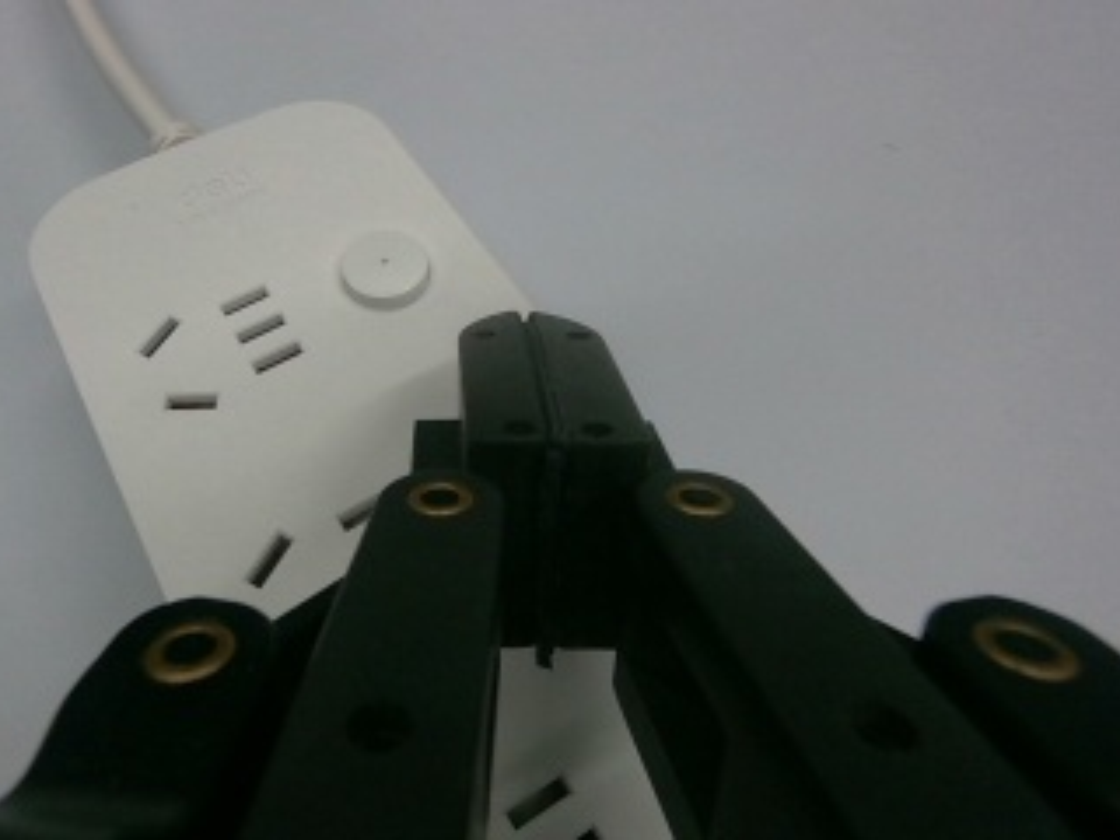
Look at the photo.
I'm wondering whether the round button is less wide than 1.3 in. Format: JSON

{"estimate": true}

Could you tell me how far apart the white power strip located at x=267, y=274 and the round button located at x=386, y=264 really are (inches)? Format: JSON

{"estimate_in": 0.8}

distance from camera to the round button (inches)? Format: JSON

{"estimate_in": 4.8}

